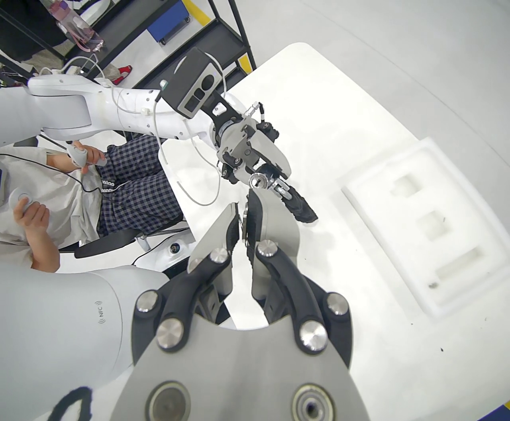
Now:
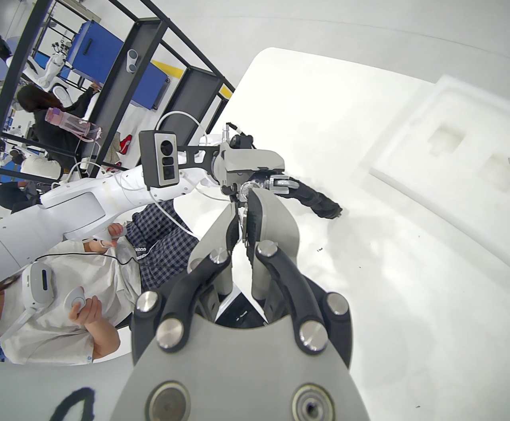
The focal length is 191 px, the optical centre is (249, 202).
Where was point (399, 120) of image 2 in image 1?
[380, 158]
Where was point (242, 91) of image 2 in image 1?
[264, 73]
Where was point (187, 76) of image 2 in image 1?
[212, 27]
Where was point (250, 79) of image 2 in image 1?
[276, 66]
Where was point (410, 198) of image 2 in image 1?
[363, 220]
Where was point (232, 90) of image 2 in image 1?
[253, 66]
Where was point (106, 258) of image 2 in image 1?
[69, 179]
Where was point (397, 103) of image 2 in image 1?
[384, 144]
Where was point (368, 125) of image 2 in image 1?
[356, 151]
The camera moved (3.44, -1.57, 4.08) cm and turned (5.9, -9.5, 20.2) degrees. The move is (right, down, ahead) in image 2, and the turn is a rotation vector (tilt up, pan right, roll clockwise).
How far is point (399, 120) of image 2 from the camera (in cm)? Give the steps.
Match in image 1: (380, 158)
Lens distortion: too large to triangulate
Estimated depth ≈ 35.1 cm
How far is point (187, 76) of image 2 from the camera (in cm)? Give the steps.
Match in image 1: (212, 27)
Lens distortion: too large to triangulate
Estimated depth ≈ 116.6 cm
